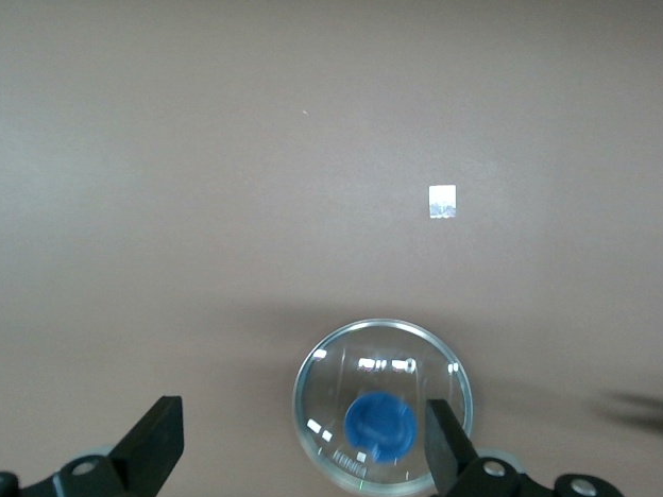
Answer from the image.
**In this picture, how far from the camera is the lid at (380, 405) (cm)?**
about 35 cm

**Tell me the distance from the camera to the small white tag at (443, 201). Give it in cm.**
about 39 cm

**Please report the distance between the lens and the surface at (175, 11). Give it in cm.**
about 42 cm

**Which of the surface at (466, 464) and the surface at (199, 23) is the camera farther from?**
the surface at (199, 23)

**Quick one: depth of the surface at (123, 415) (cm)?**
about 44 cm

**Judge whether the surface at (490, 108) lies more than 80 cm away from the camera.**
nope

